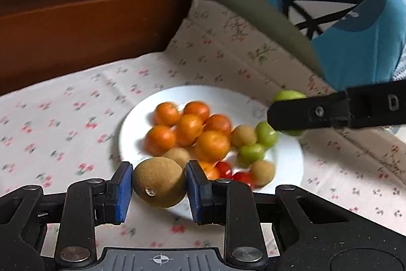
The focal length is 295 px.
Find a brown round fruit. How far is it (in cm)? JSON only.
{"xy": [159, 182], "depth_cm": 14.0}
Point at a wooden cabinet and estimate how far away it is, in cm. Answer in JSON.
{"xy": [35, 14], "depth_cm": 34.1}
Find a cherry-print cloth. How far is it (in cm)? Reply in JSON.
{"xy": [4, 140], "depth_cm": 29.7}
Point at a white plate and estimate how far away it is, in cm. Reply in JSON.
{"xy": [291, 156], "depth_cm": 30.9}
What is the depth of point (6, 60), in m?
0.35
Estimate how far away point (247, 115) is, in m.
0.37
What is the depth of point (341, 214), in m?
0.07
